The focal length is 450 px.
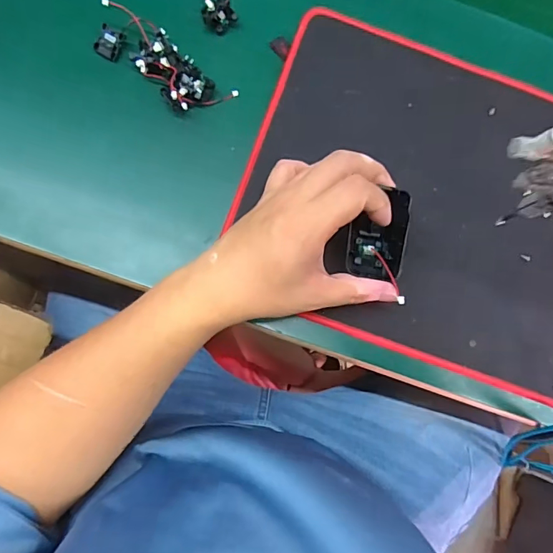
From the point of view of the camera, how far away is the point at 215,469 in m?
0.398

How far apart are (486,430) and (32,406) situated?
1.503 ft

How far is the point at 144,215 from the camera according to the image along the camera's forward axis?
1.225 ft

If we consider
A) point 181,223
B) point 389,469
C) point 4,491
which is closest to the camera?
point 4,491

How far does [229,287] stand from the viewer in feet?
1.020

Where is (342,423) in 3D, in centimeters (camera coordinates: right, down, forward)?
(7.4, 16.6, 51.4)

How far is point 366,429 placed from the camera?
1.667 ft

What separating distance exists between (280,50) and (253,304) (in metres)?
0.231

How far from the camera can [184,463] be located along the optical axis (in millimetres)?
404

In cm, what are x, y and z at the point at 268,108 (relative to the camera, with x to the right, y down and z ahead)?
(-0.7, -14.5, 39.0)

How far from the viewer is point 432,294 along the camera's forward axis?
390mm

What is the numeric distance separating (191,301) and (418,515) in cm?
33.8

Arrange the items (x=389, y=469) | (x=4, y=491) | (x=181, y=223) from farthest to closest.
1. (x=389, y=469)
2. (x=181, y=223)
3. (x=4, y=491)

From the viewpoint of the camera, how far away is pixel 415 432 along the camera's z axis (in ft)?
1.659

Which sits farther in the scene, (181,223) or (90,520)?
(181,223)

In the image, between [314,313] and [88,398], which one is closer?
[88,398]

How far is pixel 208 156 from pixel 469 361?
0.278 metres

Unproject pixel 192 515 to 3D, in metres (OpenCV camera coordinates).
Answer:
(-0.064, 0.182, 0.346)

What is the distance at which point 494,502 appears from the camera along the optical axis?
1.085 meters

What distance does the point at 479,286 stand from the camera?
0.393m

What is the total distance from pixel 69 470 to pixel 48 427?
0.038 m

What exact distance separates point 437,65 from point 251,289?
267mm

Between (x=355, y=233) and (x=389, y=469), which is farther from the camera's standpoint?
(x=389, y=469)
